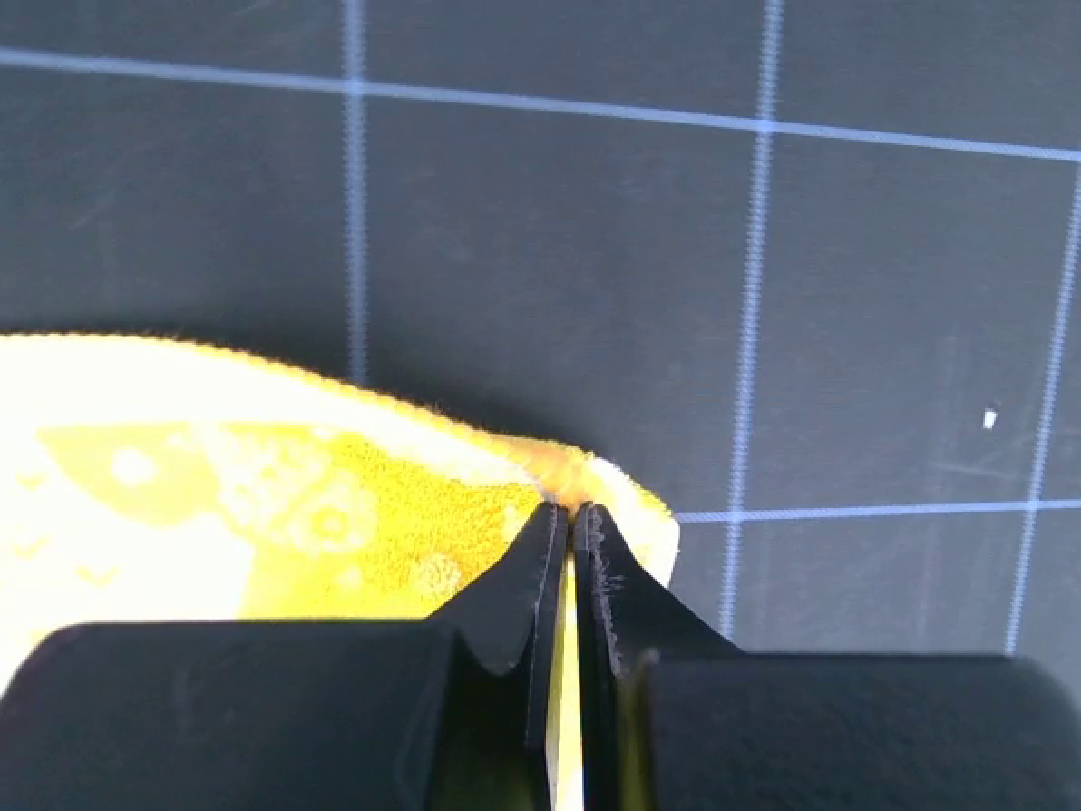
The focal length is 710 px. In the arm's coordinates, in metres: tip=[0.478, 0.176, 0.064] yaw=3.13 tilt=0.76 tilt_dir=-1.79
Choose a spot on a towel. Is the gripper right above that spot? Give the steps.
Towel: at (187, 481)
Going straight down, the gripper lands at: (540, 479)
Offset right in the picture ≈ -0.086 m
Offset up in the picture ≈ 0.003 m
Picture right, in the arm's axes = (cos(yaw), sin(yaw)) = (cos(3.13), sin(3.13)) = (-1.000, 0.012)
Picture up, in the arm's axes = (-sin(yaw), cos(yaw)) = (-0.012, -1.000)
Move = offset right × picture right + offset up × picture up = -0.086 × (-1.000, 0.012) + 0.003 × (-0.012, -1.000) = (0.086, -0.004) m
Goal = tip + move = (0.478, 0.176) + (0.086, -0.004) = (0.564, 0.172) m
Length of the move = √(0.086² + (-0.004)²) = 0.086 m
Lined up (within 0.02 m)? 0.086 ≥ 0.02, so no
